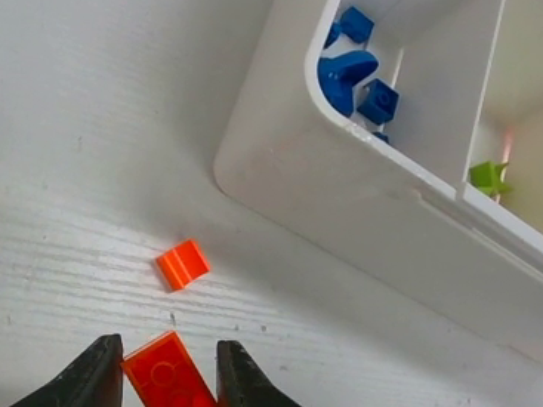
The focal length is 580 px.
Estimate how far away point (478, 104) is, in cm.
23.2
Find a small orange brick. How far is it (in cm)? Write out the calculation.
Location: (184, 264)
Edge pixels: (165, 276), (202, 254)
Span in pixels = sqrt((202 - 165)**2 + (276 - 254)**2) = 43 px
True span ~ 1.8 cm
Depth = focal length * true span / span in pixels = 580 * 1.8 / 43 = 24.3 cm
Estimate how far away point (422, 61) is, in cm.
28.4
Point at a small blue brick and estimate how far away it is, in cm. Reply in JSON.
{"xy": [380, 101], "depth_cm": 28.3}
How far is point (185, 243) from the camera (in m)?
0.239
